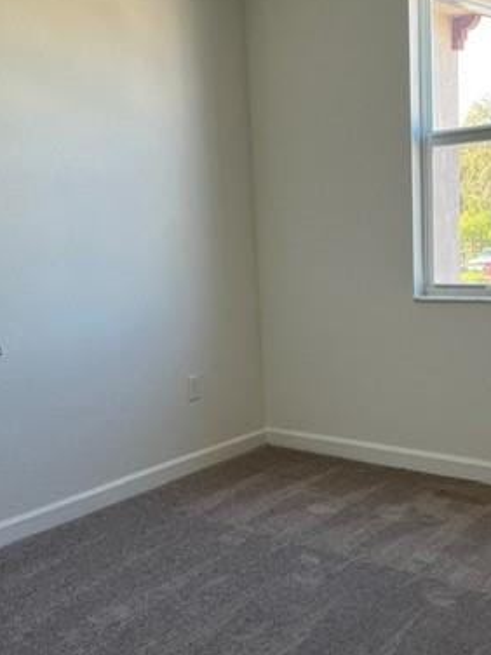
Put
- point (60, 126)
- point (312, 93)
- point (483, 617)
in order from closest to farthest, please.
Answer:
point (483, 617), point (60, 126), point (312, 93)

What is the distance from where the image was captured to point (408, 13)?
363 centimetres

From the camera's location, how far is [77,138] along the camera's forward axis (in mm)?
3413

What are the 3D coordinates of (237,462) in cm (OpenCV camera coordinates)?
(-4, 71, 416)

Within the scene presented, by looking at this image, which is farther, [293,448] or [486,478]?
[293,448]

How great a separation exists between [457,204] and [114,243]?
1579mm

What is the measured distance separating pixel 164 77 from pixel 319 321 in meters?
1.44

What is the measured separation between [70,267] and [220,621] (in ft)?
5.40

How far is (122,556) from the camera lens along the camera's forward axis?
3010 mm

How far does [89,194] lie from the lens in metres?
3.47

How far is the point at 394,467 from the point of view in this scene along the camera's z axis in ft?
12.9

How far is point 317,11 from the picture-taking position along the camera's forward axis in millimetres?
3911

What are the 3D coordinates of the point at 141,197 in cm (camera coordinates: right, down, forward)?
(-49, -61, 371)

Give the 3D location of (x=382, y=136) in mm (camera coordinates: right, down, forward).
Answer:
(642, -896, 3781)

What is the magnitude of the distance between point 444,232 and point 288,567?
176 centimetres

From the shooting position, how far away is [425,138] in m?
3.72

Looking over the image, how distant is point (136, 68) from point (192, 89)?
14.6 inches

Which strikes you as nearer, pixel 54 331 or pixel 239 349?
pixel 54 331

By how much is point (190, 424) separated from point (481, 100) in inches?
80.4

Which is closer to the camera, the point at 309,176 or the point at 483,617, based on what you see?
the point at 483,617

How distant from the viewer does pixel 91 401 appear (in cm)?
352

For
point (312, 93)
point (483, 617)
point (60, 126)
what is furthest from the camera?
point (312, 93)

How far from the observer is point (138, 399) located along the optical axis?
3.74 m
